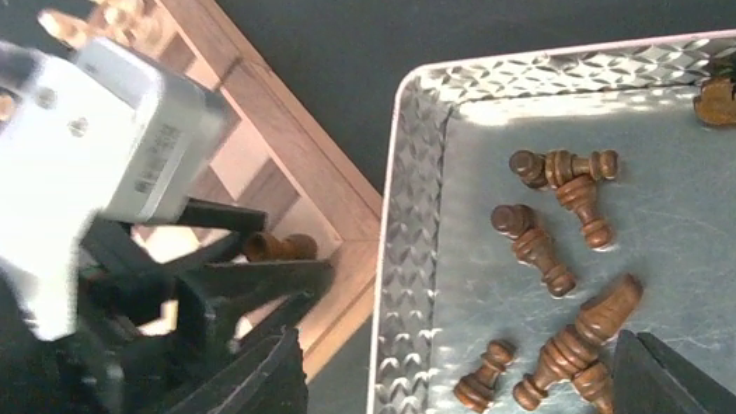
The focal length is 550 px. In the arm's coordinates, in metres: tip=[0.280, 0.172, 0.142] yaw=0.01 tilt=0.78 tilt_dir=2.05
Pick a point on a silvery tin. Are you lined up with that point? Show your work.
Silvery tin: pixel (407, 256)
Where the gripper would land if it went straight down: (588, 331)
Error right in the picture ≈ -0.069 m
Error up in the picture ≈ 0.029 m
Picture right, in the arm's axes = (cos(yaw), sin(yaw)) = (cos(0.01), sin(0.01)) = (1.000, 0.010)
Picture up, in the arm's axes = (-sin(yaw), cos(yaw)) = (-0.010, 1.000)
Move = error right × picture right + error up × picture up = -0.069 × (1.000, 0.010) + 0.029 × (-0.010, 1.000) = (-0.069, 0.028) m
New position = tip + move = (0.280, 0.172) + (-0.069, 0.028) = (0.211, 0.200) m
Length of the move = √((-0.069)² + 0.028²) = 0.074 m
Lined up (within 0.02 m)? 0.074 ≥ 0.02, so no
